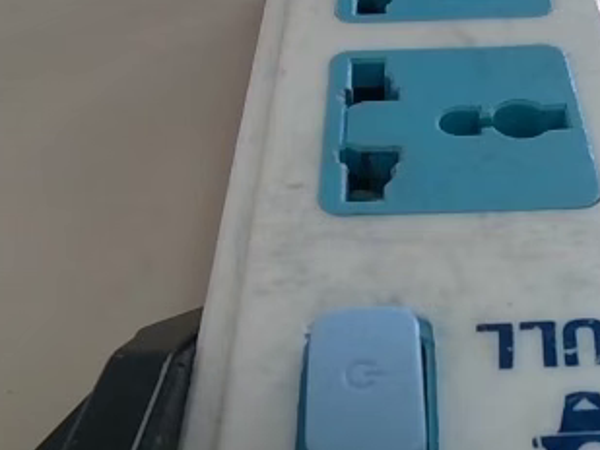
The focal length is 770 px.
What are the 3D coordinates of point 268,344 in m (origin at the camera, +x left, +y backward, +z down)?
(0.003, -0.076, 0.012)

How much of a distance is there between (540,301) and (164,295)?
0.227 ft

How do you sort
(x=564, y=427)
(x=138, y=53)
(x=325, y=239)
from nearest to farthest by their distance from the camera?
(x=564, y=427), (x=325, y=239), (x=138, y=53)

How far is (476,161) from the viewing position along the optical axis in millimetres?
91

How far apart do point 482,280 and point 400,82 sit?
0.121ft

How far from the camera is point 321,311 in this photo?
0.078 metres

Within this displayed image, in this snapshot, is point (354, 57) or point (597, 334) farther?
point (354, 57)

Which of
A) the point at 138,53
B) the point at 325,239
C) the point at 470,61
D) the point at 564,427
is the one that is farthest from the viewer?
the point at 138,53

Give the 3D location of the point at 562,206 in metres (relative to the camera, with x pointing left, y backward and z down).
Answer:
(-0.029, -0.084, -0.002)

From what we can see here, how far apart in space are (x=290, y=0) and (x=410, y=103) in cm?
3.5

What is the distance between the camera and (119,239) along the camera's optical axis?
13.7 cm

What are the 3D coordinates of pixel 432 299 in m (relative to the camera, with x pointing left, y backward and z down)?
(-0.014, -0.077, 0.008)

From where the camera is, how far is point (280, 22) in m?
0.122

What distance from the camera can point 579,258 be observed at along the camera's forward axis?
0.257ft

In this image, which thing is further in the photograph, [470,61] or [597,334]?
[470,61]

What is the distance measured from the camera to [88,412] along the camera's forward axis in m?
0.074

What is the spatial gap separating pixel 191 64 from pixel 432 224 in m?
0.102

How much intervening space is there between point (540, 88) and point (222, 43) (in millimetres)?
95

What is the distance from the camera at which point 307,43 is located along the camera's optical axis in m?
0.115

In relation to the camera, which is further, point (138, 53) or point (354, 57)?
point (138, 53)

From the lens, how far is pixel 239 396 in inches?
2.85

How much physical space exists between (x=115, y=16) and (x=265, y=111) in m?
0.100

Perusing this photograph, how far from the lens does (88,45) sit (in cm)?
18.4
